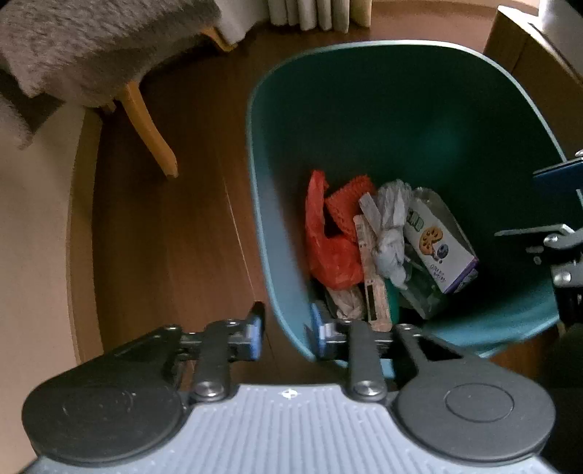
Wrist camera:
distance from the spot at pixel (206, 135) to the spot at pixel (139, 311) (m)	0.330
lens-to-spot at pixel (206, 369) distance (m)	0.069
range the spot at pixel (209, 348) to the spot at pixel (153, 252) (m)	0.383
the spot at pixel (224, 237) distance from lens (m)	0.398
spatial distance the spot at pixel (224, 237) to the spot at pixel (479, 48) (m)	0.810
sensor-to-spot at pixel (206, 135) distance (m)	0.466
the spot at pixel (139, 311) z-depth (m)	0.380
distance camera to the spot at pixel (153, 252) (m)	0.410
